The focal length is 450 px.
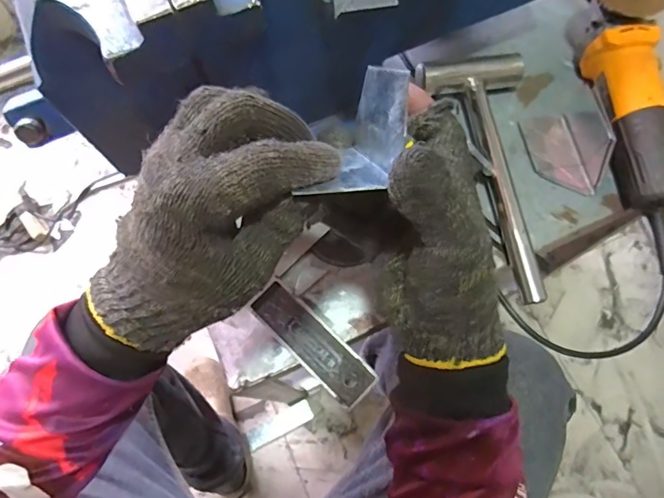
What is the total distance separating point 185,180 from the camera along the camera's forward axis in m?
0.204

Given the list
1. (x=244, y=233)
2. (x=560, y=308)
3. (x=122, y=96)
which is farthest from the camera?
(x=560, y=308)

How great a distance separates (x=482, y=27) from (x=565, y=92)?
135 millimetres

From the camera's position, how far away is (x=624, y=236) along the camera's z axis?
103.4 centimetres

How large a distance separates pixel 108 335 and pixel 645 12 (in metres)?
0.611

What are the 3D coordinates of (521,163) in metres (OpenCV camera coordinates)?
(0.218, -0.098, 0.517)

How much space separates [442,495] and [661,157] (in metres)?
0.410

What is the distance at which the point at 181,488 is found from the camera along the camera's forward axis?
1.556 feet

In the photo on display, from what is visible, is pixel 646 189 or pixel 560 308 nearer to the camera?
pixel 646 189

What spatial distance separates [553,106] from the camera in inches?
21.28

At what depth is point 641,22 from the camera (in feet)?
1.627

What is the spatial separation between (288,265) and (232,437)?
1.570 feet

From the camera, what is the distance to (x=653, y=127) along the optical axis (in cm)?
47.2

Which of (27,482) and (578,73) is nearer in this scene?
(27,482)

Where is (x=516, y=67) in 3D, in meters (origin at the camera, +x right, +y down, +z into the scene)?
(0.214, -0.211, 0.522)

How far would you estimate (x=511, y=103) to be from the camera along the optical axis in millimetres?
547

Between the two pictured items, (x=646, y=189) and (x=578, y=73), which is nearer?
(x=646, y=189)

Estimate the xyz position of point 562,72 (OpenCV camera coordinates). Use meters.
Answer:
(0.287, -0.220, 0.559)

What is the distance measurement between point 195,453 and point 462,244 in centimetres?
66.6

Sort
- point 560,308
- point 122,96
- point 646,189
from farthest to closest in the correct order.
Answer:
1. point 560,308
2. point 646,189
3. point 122,96

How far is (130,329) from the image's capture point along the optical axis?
0.234m

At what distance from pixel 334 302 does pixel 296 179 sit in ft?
0.872

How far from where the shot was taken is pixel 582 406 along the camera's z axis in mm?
928
